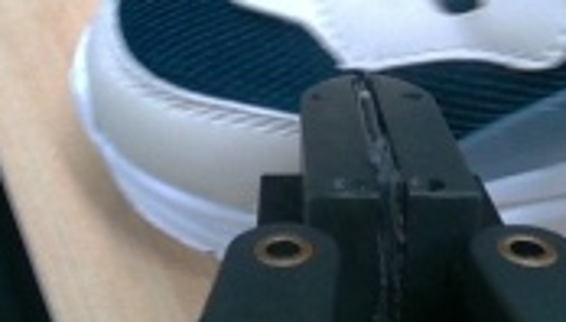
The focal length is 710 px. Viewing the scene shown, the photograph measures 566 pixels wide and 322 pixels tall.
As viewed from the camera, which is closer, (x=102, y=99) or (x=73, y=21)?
(x=102, y=99)

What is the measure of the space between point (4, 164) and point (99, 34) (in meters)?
0.057

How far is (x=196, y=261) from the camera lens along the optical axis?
15.6cm

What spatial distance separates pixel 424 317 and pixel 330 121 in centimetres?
2.7

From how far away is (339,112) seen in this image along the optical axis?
0.303ft

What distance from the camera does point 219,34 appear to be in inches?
4.90

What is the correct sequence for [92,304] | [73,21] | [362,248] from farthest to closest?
[73,21] > [92,304] > [362,248]

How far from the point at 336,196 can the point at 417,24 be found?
0.046 m

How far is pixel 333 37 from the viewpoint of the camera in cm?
11.8

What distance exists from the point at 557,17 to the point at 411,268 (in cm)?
5.1

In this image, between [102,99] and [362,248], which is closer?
[362,248]

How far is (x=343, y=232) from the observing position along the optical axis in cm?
7.9

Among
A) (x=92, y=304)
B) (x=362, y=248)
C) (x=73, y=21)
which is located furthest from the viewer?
(x=73, y=21)

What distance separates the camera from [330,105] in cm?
9.4

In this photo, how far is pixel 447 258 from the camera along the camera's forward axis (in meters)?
0.079

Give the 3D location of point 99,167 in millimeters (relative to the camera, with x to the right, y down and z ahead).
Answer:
(-44, 1, 171)

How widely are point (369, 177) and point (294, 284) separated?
1.8 cm

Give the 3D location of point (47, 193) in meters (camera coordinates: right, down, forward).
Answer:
(-0.056, 0.007, 0.170)

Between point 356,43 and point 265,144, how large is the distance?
0.023m

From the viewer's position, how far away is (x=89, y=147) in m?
0.174

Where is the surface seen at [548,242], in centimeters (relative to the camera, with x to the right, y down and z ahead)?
(2.7, 0.8, 7.3)

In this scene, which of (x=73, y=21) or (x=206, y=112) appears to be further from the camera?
(x=73, y=21)

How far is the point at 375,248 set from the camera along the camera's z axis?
0.079 meters
